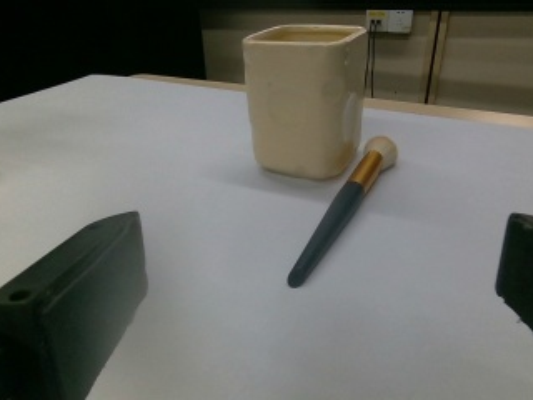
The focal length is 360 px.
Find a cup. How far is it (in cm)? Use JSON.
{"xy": [303, 59], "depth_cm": 24.6}
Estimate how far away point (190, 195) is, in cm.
29.4
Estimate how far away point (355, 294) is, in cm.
20.0
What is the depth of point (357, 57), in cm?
27.3
